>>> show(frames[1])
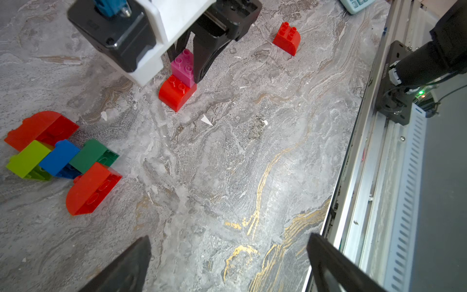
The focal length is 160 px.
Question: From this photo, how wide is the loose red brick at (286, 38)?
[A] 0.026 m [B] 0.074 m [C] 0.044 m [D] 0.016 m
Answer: [C] 0.044 m

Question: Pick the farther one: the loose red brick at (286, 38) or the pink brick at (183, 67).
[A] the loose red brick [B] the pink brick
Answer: [A] the loose red brick

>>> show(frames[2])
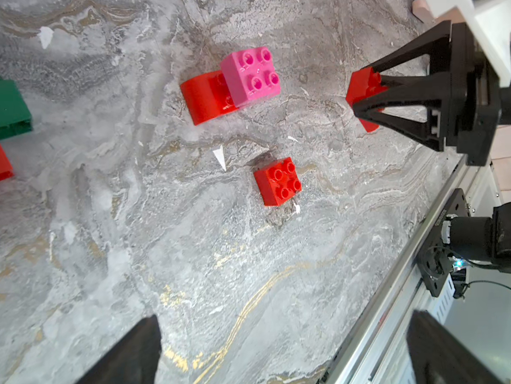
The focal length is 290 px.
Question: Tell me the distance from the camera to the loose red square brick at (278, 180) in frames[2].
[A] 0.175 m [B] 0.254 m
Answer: [B] 0.254 m

